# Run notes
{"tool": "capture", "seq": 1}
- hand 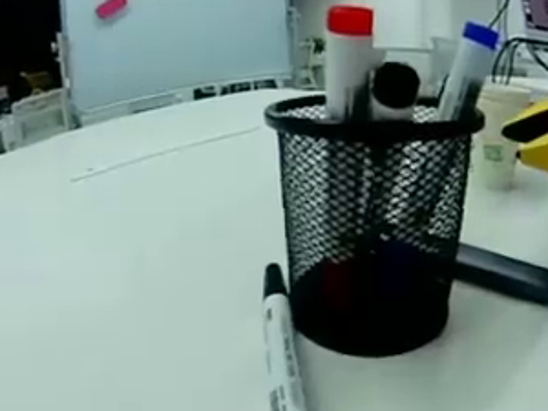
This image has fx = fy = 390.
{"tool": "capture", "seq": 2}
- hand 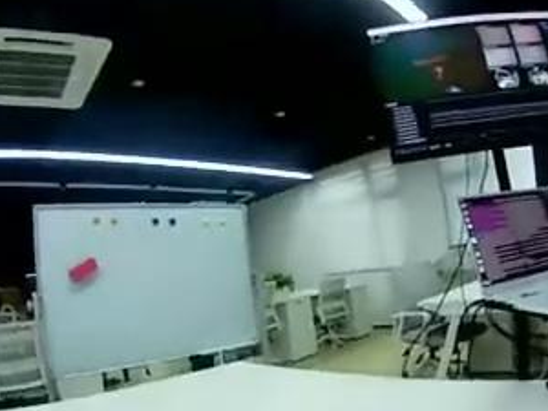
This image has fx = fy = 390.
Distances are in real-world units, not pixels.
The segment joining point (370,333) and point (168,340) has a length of 398 cm.
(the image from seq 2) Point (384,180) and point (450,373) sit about 363 cm from each other.
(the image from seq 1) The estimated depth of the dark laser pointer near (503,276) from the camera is 18 cm.
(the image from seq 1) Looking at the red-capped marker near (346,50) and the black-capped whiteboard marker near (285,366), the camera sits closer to the red-capped marker.
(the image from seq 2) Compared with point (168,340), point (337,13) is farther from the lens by 118 cm.
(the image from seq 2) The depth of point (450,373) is 201 cm.
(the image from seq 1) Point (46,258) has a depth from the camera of 27 cm.
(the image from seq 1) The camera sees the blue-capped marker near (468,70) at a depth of 13 cm.
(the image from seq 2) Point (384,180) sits 533 cm from the camera.
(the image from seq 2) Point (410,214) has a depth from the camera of 499 cm.
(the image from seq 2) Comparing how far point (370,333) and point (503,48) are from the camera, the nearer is point (503,48).
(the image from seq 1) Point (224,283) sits 22 cm from the camera.
